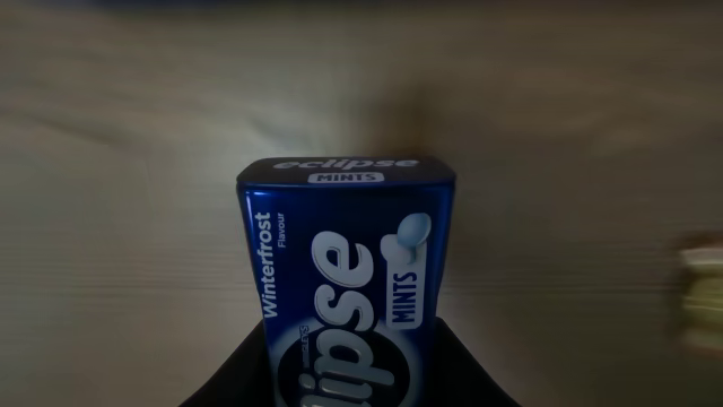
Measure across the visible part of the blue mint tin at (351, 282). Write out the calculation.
Physical size ≈ 3.3 cm
Opposite edges: (255, 282), (440, 282)
Size in pixels = 440 - 255 = 185 px
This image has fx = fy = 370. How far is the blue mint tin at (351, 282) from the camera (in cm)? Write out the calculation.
Depth = focal length · physical size / size in pixels = 370 · 3.3 / 185 = 6.6 cm
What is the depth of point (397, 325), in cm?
6.8
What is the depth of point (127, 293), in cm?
20.4
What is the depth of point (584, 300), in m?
0.20
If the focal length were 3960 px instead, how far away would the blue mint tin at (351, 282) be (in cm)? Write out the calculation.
Depth = focal length · physical size / size in pixels = 3960 · 3.3 / 185 = 70.6 cm
